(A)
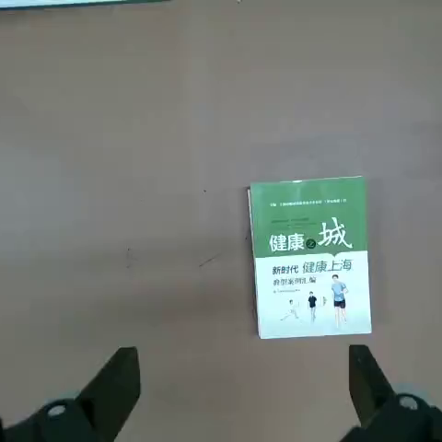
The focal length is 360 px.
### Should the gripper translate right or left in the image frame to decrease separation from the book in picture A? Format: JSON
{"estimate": "right"}

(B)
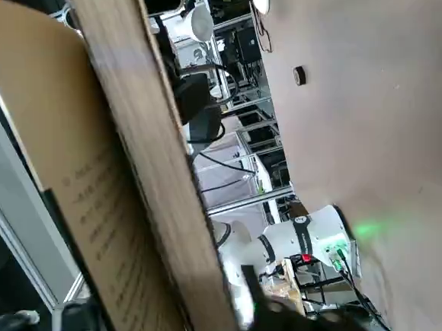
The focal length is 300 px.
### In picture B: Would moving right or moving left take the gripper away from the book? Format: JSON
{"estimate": "right"}

